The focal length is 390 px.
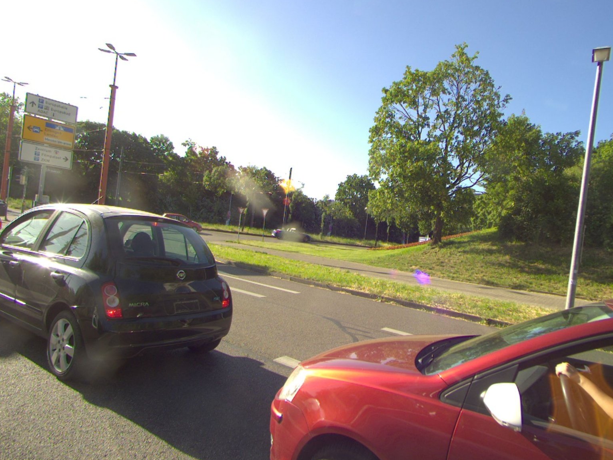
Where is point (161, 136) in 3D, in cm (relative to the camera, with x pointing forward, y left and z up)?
(7782, 2725, 1704)

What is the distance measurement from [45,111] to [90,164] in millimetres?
50368

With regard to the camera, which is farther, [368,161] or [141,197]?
[141,197]

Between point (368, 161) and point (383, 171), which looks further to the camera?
point (383, 171)

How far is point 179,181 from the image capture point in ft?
243

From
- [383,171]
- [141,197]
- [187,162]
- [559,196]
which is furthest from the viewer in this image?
[187,162]

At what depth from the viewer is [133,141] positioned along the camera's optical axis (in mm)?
68413

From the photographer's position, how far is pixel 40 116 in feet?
69.0

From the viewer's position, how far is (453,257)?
68.1ft

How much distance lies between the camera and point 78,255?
14.3ft

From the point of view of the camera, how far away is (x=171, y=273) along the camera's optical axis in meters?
3.88

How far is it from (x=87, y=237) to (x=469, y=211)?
18.6 metres

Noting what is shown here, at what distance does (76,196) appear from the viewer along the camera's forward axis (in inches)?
2651

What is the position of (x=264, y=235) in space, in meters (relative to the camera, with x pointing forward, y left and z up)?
(48.41, 4.95, -0.63)

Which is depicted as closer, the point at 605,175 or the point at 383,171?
the point at 605,175

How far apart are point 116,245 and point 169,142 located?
7795cm

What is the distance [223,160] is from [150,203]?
15.2m

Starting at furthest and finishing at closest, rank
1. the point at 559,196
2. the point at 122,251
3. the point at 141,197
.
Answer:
the point at 141,197 → the point at 559,196 → the point at 122,251

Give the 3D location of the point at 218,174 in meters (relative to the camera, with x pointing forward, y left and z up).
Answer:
(57.68, 12.40, 7.65)

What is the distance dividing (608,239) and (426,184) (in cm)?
873

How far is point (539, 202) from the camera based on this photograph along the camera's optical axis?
19058 mm

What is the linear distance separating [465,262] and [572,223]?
5192 millimetres

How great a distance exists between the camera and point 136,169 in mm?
66073
